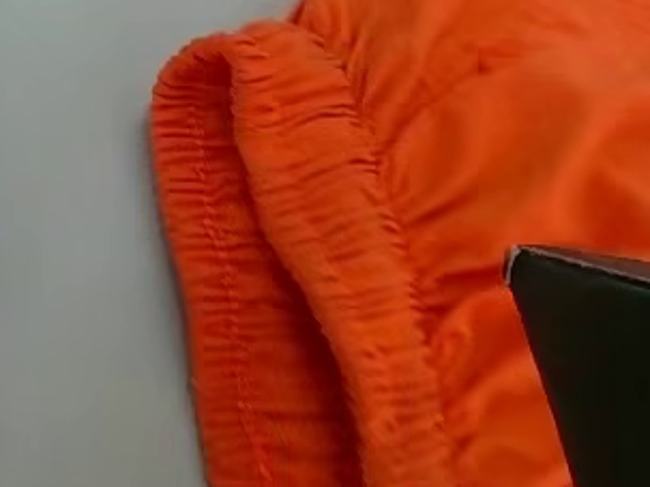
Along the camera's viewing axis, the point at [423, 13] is 16.3 cm out.
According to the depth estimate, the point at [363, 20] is 15.9 cm from the camera.
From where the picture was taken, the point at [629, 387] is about 8.1 cm away.
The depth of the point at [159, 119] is 14.1 cm.
